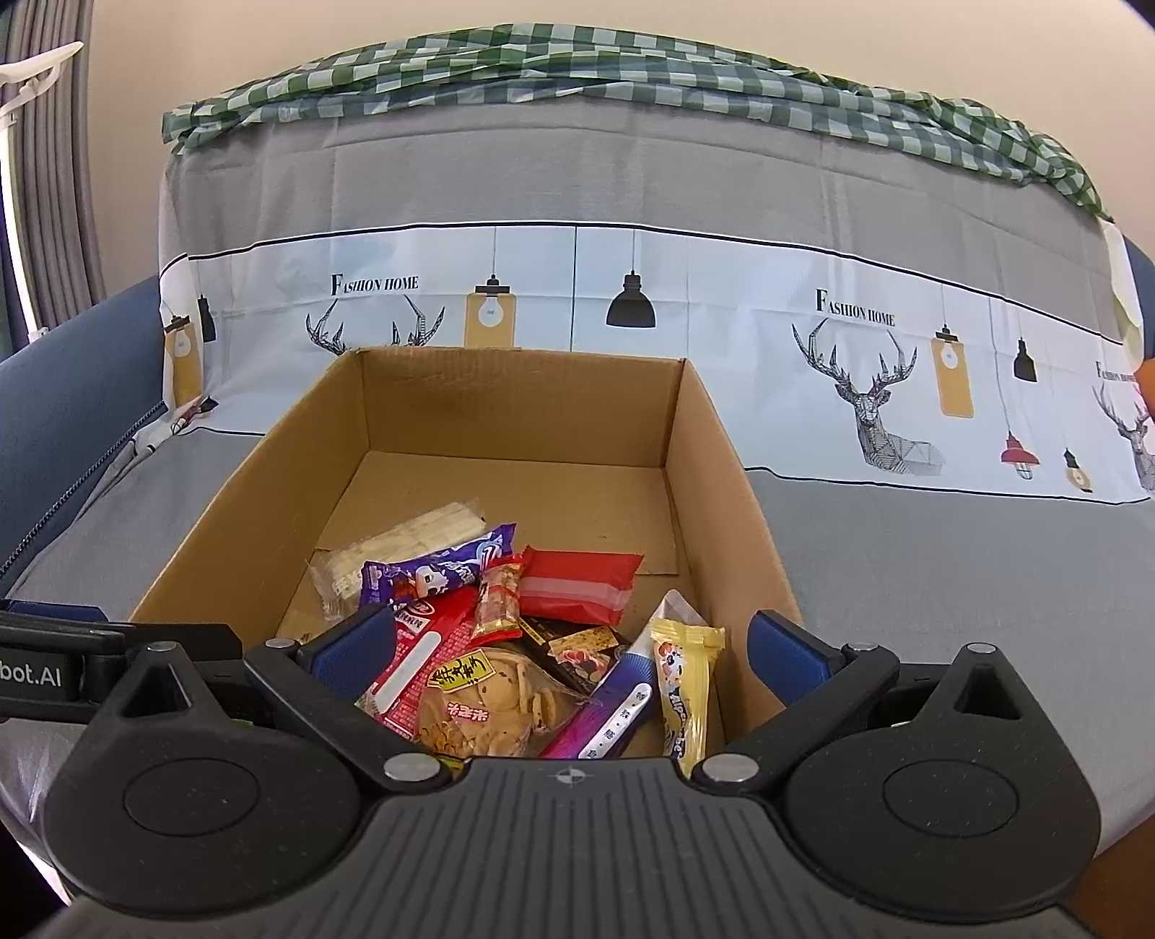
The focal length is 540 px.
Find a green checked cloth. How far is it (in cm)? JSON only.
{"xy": [515, 63], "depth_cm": 51.0}
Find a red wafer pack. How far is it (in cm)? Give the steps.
Position in the image: (587, 588)
Edge pixels: (520, 583), (631, 591)
Size in pixels = √((631 - 520)² + (591 - 583)²) = 111 px
Real size ≈ 6.3 cm
Depth = focal length × real size / size in pixels = 540 × 6.3 / 111 = 30.6 cm
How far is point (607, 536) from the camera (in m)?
0.393
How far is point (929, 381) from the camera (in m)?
0.581
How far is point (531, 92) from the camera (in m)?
0.530
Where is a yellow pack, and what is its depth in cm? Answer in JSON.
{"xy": [683, 650], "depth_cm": 24.9}
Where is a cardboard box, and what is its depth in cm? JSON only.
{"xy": [591, 451], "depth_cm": 45.9}
